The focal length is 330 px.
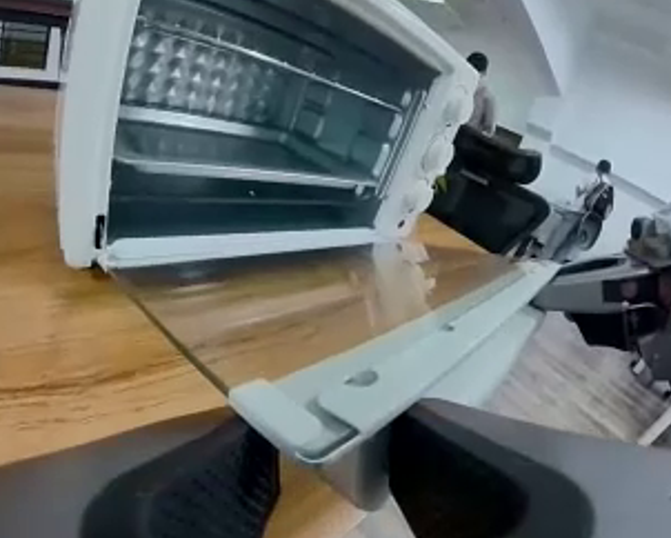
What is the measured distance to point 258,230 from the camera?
32.6cm

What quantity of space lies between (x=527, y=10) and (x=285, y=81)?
111.97 inches

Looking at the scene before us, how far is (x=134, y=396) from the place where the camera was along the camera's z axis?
6.71 inches

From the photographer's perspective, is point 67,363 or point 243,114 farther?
point 243,114

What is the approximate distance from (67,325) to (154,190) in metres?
0.140

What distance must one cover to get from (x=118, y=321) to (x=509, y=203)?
3.669ft

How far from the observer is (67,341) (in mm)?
177

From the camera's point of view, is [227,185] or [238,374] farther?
[227,185]

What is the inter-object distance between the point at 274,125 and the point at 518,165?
0.760 metres

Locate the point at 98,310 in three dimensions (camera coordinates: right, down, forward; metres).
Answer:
(-0.165, 0.032, 0.207)

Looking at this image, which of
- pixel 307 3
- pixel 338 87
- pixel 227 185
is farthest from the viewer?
pixel 338 87

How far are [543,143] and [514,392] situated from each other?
13.170 ft

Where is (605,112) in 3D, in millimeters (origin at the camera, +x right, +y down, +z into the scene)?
(3621, -2004, 3494)

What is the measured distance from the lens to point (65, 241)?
189 millimetres

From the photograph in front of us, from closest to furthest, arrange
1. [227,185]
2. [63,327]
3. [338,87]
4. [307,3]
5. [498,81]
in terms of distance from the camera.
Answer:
[63,327] < [307,3] < [227,185] < [338,87] < [498,81]

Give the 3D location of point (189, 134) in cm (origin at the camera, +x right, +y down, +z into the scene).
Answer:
(-18.4, -16.7, 38.1)

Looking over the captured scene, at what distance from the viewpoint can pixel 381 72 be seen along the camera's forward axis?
0.385 meters

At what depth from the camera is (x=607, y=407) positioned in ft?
5.612

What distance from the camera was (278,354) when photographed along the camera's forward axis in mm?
243

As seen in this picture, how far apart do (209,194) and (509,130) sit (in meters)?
5.177

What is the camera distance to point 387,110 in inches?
15.64

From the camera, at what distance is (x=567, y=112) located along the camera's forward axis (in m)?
3.790
